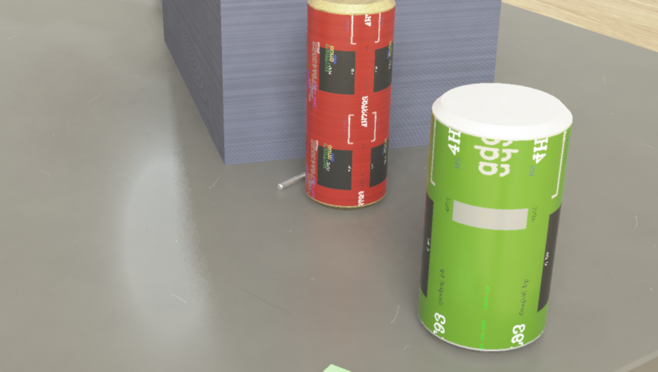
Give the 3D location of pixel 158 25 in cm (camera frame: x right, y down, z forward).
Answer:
(-17.0, -16.0, 100.8)

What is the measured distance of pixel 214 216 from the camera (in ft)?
2.08

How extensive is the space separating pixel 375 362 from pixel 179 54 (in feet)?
1.48

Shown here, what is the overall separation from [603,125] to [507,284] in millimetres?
341

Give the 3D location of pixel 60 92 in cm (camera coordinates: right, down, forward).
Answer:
(-22.0, -7.7, 82.9)

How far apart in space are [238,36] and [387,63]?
4.45 inches

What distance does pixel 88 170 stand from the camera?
27.30 inches

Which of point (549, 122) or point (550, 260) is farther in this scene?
point (550, 260)

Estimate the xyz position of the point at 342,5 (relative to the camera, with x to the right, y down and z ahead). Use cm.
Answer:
(0.8, -10.5, 58.9)

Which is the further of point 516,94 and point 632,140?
point 632,140

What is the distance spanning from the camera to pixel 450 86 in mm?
730

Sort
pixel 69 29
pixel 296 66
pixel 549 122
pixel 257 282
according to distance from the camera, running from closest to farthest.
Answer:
pixel 549 122 < pixel 257 282 < pixel 296 66 < pixel 69 29

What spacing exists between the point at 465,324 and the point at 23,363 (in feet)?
0.71

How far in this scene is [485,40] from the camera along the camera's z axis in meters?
0.72

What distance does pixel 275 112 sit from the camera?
699mm

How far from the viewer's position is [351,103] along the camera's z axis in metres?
0.61

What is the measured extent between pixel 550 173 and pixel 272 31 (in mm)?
268

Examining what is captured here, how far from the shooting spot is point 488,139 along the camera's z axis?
0.45 meters

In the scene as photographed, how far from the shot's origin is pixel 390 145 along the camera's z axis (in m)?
0.74

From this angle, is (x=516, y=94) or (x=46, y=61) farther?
(x=46, y=61)

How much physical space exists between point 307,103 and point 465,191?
188 mm

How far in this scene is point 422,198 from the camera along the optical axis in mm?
663

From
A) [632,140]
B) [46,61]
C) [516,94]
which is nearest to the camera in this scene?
[516,94]
